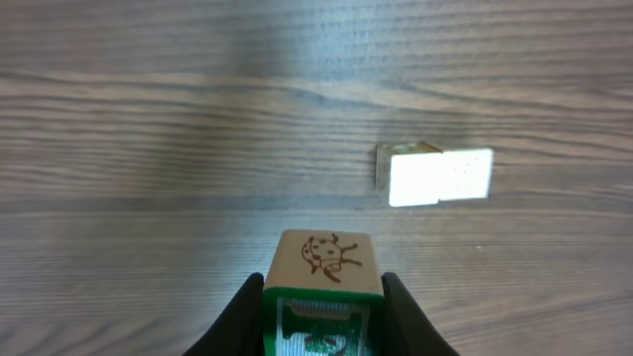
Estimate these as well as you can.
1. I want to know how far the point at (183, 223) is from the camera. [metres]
The depth is 0.204 metres.
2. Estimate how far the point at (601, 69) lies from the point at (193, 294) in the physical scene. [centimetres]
The distance is about 31.2 centimetres.
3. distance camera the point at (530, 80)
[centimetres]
20.5 centimetres or so.
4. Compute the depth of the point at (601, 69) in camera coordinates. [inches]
8.2 inches.
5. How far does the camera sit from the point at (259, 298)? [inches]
Close to 3.1 inches.
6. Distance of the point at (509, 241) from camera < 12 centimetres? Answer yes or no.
No
